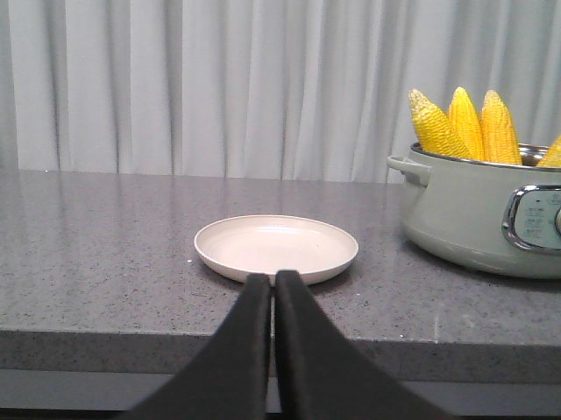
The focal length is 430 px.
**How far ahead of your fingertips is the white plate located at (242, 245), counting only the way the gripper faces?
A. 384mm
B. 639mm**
A. 384mm

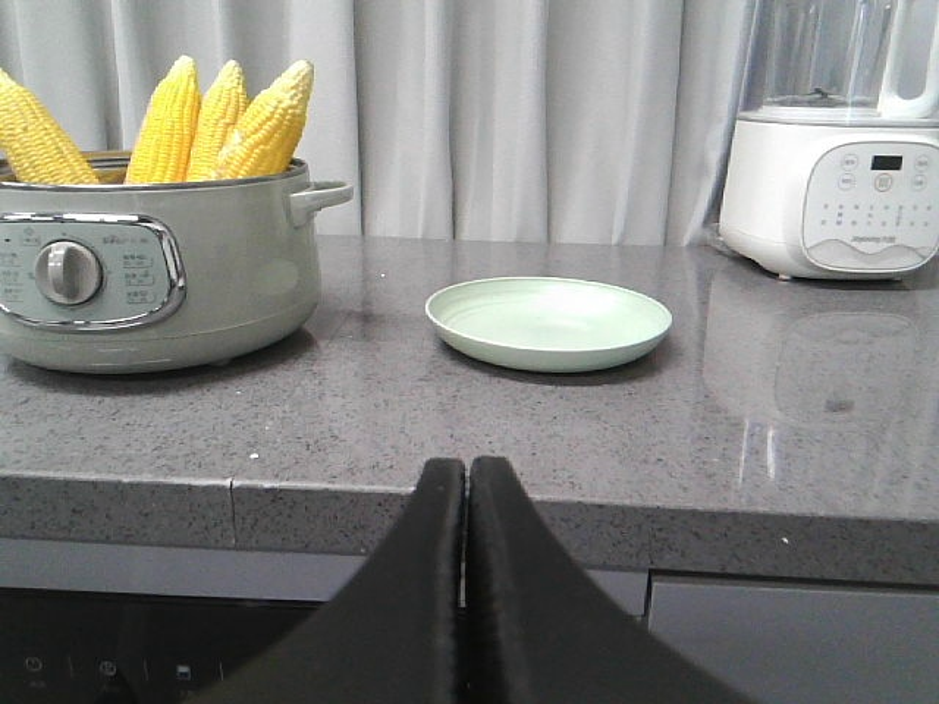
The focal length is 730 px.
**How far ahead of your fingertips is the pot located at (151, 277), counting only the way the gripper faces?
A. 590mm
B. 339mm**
B. 339mm

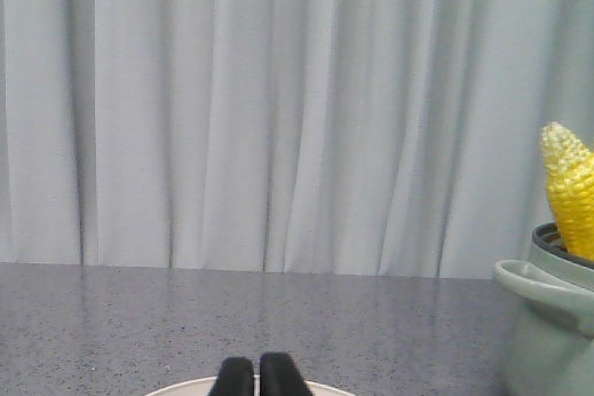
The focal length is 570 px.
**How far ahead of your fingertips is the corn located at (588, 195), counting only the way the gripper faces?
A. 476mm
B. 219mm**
B. 219mm

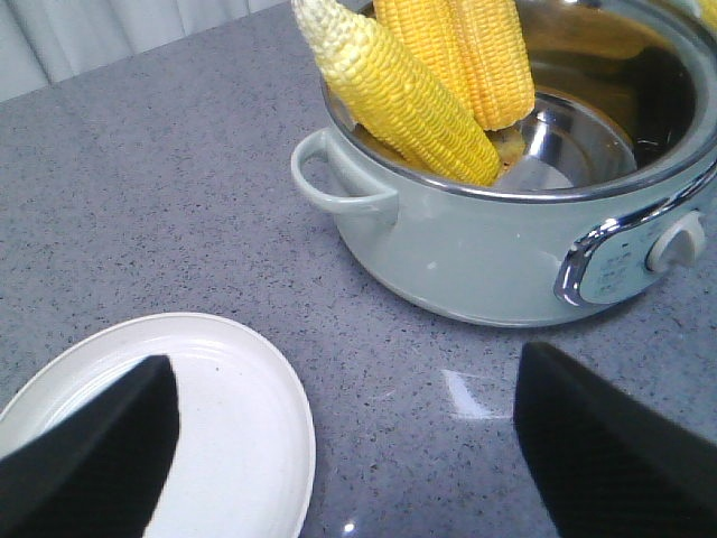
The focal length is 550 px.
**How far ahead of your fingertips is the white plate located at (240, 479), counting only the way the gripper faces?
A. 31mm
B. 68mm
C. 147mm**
C. 147mm

